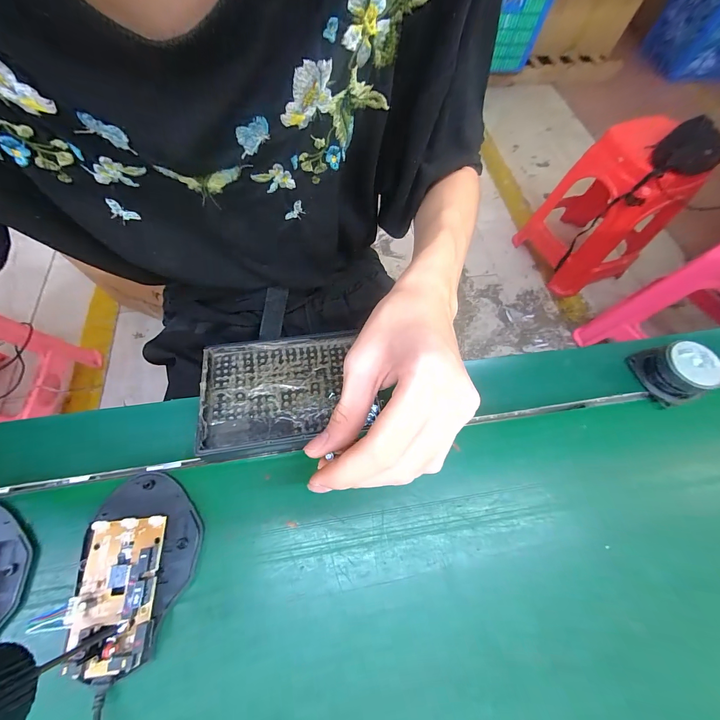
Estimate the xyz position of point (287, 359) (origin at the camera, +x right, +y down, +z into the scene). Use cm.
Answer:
(-6.3, -0.1, 26.7)

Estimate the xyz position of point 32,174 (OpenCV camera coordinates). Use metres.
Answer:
(-0.210, -0.119, 0.198)

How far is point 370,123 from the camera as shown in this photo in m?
0.237

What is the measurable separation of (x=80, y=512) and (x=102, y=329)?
1.442 meters

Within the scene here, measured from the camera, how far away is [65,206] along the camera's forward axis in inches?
8.68

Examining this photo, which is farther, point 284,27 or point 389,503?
point 389,503

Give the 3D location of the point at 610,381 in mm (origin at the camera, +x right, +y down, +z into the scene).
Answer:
(224, 19, 277)

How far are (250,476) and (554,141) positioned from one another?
2.049 meters

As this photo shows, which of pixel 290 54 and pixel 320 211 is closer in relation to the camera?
pixel 290 54

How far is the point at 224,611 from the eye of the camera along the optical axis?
200 mm

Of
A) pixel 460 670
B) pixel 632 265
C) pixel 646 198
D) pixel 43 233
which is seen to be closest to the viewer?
pixel 460 670

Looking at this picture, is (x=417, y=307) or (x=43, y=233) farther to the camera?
(x=43, y=233)

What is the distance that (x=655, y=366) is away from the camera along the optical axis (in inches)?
10.44

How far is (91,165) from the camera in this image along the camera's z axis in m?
0.206

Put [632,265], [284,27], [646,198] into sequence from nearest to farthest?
[284,27]
[646,198]
[632,265]

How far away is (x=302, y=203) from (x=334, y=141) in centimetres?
5.8

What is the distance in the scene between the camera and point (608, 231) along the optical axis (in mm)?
1002

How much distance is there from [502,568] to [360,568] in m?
0.095

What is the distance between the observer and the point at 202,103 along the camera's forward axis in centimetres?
17.7

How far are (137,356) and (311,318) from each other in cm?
96.5

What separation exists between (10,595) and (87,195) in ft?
0.879

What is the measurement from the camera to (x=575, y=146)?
1461mm

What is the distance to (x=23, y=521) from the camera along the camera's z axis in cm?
21.4
